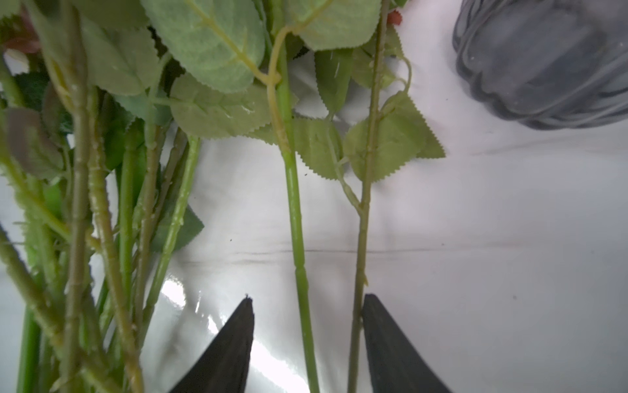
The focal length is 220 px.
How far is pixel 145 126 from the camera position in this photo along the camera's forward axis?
0.096 meters

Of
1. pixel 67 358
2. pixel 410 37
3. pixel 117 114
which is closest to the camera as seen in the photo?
pixel 67 358

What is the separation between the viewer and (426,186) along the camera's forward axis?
0.126 meters

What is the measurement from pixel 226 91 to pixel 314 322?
11.6 centimetres

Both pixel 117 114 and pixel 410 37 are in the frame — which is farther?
pixel 410 37

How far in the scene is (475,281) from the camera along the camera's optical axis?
0.116 metres

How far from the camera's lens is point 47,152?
0.092m

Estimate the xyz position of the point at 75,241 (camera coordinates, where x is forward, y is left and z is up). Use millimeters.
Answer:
(82, 86, -19)

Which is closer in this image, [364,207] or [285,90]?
[285,90]

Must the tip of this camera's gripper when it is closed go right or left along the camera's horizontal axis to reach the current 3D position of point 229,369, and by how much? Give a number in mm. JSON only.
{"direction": "left", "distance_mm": 25}

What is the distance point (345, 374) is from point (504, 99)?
0.507 feet

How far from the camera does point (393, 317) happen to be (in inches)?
4.62

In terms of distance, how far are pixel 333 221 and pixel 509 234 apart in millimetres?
94

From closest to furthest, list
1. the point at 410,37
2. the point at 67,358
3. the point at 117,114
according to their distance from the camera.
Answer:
the point at 67,358
the point at 117,114
the point at 410,37

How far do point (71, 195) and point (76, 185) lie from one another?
2.6 cm

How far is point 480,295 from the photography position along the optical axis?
0.377ft

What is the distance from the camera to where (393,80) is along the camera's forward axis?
13.2cm

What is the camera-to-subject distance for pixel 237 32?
0.246ft

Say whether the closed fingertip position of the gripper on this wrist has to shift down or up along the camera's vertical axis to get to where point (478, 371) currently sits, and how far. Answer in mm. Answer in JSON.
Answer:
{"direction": "down", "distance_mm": 35}

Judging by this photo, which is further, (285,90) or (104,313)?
(104,313)

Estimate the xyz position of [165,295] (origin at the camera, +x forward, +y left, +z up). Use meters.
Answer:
(0.131, 0.084, -0.059)

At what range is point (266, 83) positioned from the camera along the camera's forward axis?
3.26 inches

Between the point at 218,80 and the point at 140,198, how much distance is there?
2.89 inches

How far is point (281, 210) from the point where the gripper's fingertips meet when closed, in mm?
55

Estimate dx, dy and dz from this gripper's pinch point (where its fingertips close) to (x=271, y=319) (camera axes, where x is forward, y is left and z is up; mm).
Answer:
(28, 20, -18)

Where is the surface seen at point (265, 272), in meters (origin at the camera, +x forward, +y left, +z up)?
(0.127, 0.024, -0.045)
